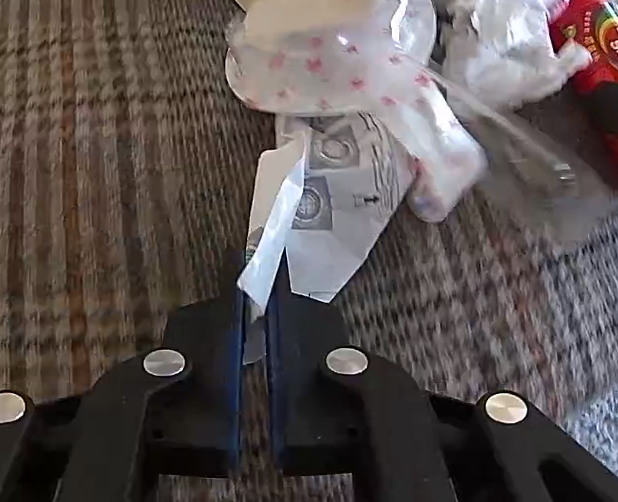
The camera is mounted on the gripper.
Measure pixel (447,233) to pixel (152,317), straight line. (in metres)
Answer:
approximately 0.085 metres
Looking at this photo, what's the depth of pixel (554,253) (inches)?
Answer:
approximately 6.0 inches
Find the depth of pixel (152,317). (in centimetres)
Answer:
approximately 12.5 centimetres
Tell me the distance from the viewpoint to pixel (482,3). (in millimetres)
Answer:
approximately 148 millimetres
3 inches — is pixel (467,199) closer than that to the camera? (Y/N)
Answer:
N
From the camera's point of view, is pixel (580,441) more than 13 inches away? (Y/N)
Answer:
N
